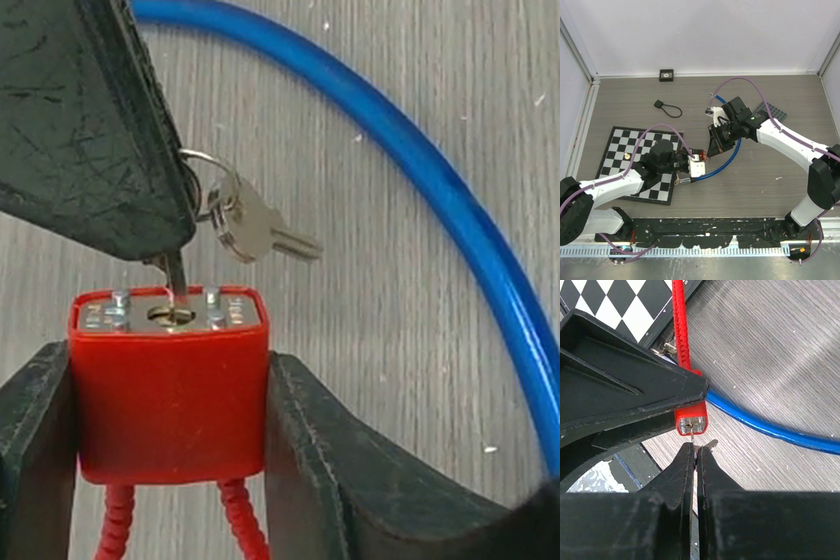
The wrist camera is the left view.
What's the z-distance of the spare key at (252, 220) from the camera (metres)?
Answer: It's 0.136 metres away.
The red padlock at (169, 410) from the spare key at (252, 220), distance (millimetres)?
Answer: Somewhere around 35 millimetres.
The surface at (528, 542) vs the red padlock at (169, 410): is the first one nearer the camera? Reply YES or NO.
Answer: YES
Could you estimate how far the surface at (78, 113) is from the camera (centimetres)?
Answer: 10.7 centimetres, roughly.
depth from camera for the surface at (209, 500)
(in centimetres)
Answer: Approximately 26.6 centimetres.
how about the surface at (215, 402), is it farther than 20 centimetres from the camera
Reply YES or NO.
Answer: NO
